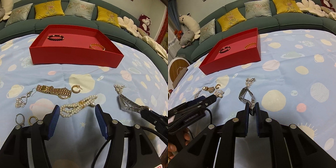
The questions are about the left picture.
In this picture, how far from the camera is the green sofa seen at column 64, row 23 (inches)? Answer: 25.6 inches
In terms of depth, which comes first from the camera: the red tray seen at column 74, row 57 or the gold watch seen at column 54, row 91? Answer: the gold watch
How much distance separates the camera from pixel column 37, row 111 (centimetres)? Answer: 11.2 centimetres
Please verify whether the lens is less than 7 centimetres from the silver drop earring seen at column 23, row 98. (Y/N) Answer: N
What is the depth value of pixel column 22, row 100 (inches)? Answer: 4.5 inches
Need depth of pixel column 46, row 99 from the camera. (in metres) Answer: 0.129 metres
